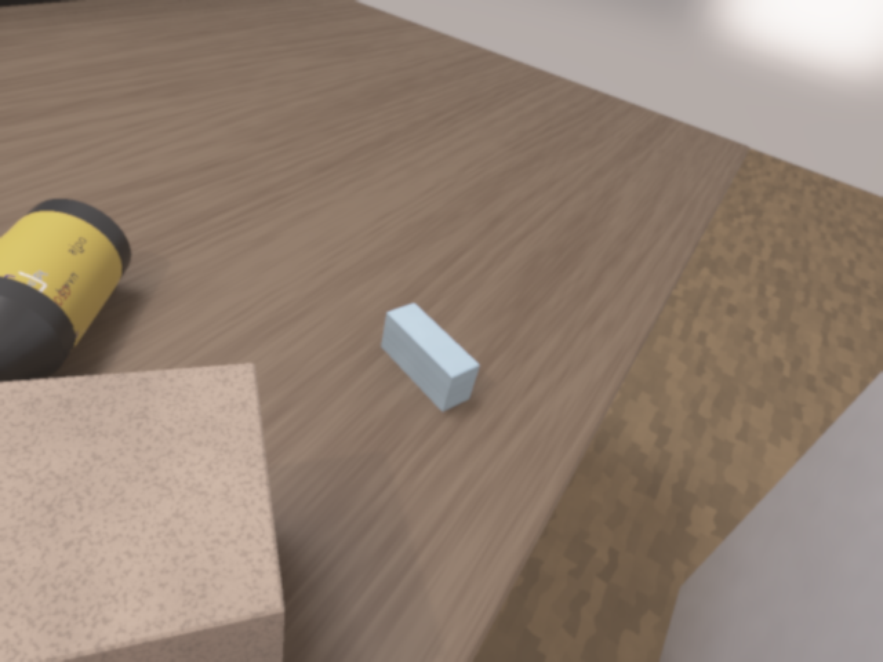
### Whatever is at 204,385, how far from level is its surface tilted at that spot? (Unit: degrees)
0 deg

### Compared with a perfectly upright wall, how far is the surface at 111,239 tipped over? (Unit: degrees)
30 deg

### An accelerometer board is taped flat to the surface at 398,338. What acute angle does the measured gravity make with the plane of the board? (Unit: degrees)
0 deg

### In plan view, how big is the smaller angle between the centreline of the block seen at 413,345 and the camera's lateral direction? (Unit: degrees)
51 deg

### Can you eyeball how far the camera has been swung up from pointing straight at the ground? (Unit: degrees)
51 deg

